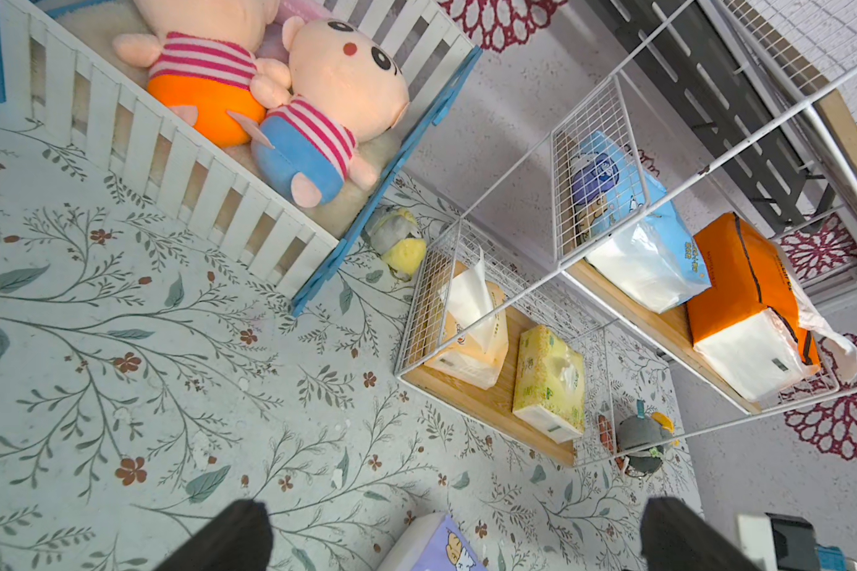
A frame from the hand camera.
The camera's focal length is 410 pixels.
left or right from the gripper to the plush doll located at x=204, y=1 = left
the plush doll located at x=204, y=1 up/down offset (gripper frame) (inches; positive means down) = -5.1
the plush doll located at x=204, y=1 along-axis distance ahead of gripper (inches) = 13.6
